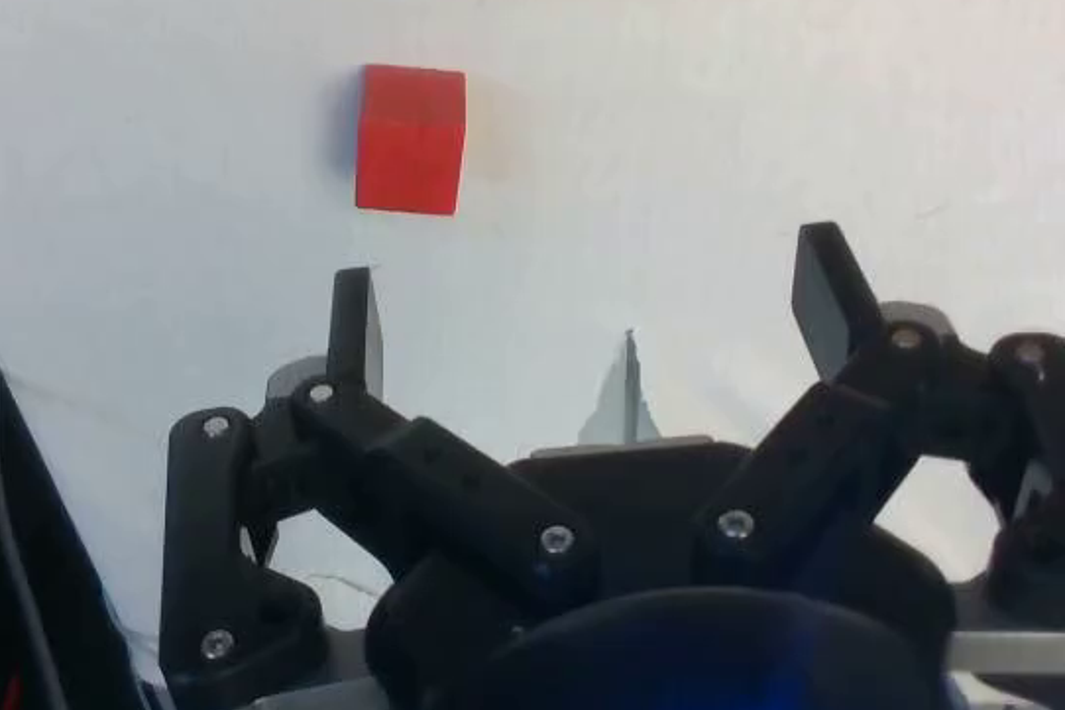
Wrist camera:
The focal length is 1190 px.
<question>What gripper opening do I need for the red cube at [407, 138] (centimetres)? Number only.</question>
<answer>4.9</answer>
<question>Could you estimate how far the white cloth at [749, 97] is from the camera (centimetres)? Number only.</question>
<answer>58.4</answer>
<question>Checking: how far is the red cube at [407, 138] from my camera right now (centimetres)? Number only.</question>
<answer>54.4</answer>
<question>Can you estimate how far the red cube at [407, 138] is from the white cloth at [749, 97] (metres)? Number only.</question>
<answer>0.172</answer>
